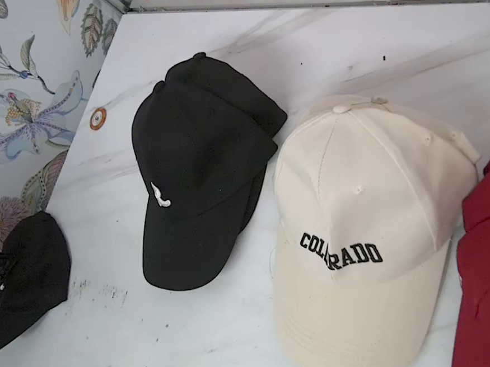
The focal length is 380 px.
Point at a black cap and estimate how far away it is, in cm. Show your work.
Pixel: (209, 123)
Edges: (150, 283), (230, 66)
Span in pixels = sqrt((230 - 150)^2 + (283 - 66)^2) = 231 px
Real span: about 26.5 cm
Depth = focal length * real span / span in pixels = 380 * 26.5 / 231 = 43.6 cm
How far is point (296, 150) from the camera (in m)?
0.32
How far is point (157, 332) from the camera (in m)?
0.48
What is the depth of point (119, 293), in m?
0.53
